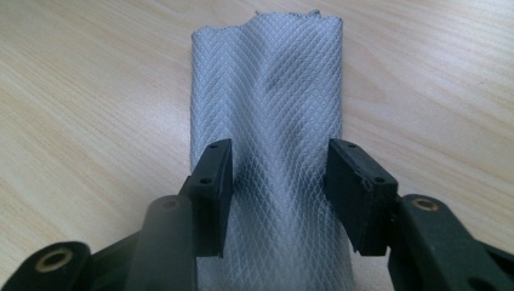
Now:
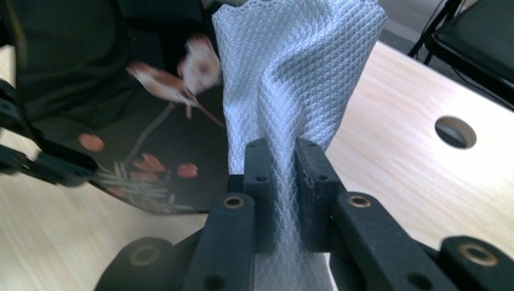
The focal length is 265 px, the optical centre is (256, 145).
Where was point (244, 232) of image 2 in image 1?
on the gripper
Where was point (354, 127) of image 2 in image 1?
out of view
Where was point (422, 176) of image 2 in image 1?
out of view
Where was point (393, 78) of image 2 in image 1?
out of view
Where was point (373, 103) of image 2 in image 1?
out of view
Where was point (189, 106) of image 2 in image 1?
out of view
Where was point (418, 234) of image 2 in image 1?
out of view
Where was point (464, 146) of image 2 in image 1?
out of view
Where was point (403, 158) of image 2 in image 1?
out of view
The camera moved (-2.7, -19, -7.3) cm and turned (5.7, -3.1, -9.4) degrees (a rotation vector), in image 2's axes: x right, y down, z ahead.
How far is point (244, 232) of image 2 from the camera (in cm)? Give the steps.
Match in image 1: it moves with the camera, so can't triangulate
Depth: about 5.8 cm
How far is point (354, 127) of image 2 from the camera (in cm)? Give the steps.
Match in image 1: out of view, so can't triangulate
Depth: about 32.9 cm
